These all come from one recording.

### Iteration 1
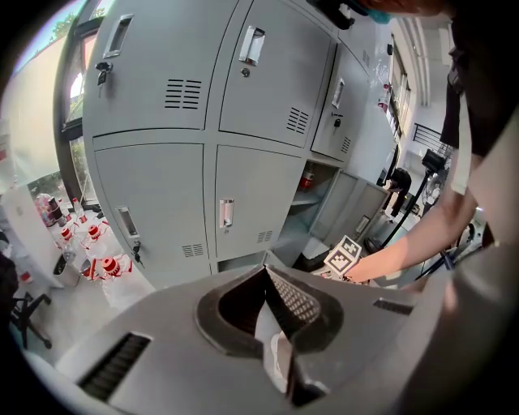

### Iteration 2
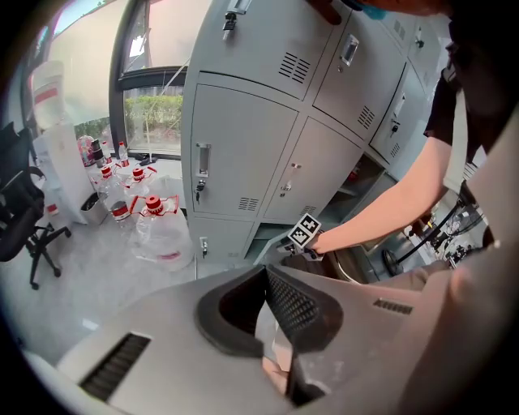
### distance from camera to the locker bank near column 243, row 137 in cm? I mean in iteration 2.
30.2 cm

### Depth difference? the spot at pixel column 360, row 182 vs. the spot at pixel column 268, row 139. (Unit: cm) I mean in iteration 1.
16.6 cm

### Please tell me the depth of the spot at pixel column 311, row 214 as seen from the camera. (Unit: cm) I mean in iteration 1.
74.0 cm

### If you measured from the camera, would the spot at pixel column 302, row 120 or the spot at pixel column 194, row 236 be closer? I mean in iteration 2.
the spot at pixel column 302, row 120

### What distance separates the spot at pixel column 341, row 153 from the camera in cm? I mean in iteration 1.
44.8 cm

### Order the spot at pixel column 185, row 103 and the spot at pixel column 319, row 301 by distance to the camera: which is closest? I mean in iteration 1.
the spot at pixel column 319, row 301

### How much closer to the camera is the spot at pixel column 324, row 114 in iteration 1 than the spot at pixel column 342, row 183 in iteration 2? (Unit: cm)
16.6 cm

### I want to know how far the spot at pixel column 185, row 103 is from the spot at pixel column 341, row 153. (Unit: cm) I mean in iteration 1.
56.3 cm

